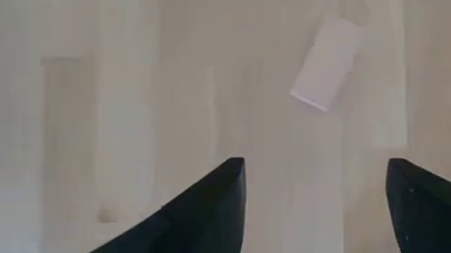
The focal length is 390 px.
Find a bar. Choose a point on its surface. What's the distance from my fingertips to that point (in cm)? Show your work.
Where the fingertips would meet: pixel (311, 176), depth: about 10.9 cm
Bar: pixel (325, 64), depth: about 29.3 cm
Forward = object depth - fingertip depth = 29.3 - 10.9 = 18.4 cm
Right of the fingertips: about 2.8 cm
Down from the fingertips: about -5.2 cm
Distance = sqrt(forward^2 + right^2 + down^2) = sqrt(18.4^2 + 2.8^2 + (-5.2)^2) = 19.3 cm
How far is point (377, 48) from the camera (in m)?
0.29
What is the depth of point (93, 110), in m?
0.30
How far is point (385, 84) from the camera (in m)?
0.29
